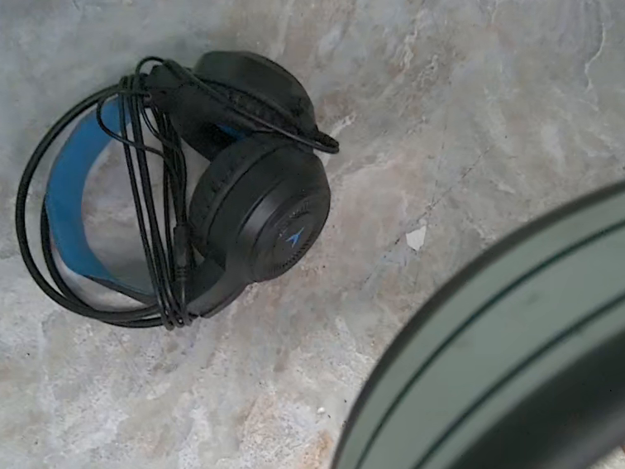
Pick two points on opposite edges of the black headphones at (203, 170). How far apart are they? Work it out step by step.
True size ≈ 24.5 cm
Edge pixels: (31, 275), (312, 106)
Size in pixels = √((312 − 31)² + (275 − 106)²) = 328 px
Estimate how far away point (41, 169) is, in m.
0.441
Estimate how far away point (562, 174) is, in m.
0.461
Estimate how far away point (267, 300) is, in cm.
42.1
